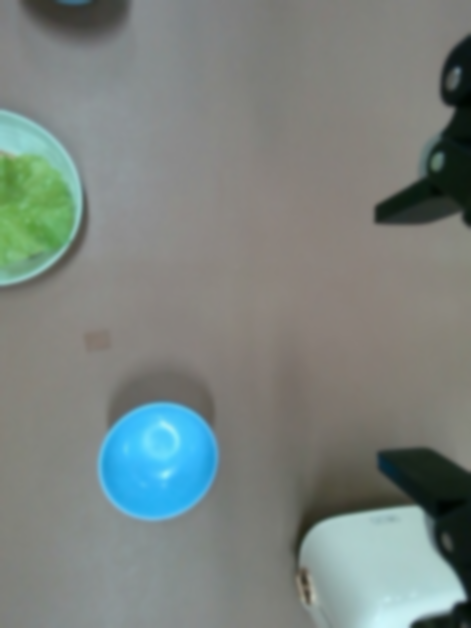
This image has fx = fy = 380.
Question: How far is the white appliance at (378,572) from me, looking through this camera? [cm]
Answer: 42.0

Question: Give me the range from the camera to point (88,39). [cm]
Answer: 46.5

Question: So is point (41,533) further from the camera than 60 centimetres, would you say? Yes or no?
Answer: no

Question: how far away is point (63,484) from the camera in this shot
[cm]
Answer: 46.1

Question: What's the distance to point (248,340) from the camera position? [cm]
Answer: 51.2

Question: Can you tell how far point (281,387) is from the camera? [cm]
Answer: 52.4

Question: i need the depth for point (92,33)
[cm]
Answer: 46.6

